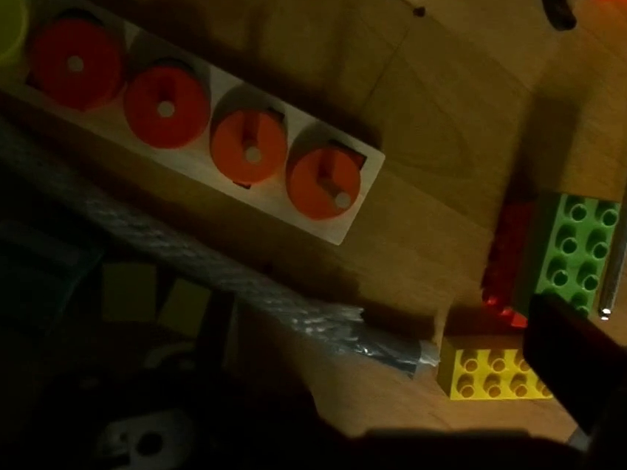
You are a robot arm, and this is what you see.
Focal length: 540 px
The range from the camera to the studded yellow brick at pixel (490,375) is 314 millimeters.
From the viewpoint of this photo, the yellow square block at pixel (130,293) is 274 millimeters away.
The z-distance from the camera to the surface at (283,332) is 306 millimeters.
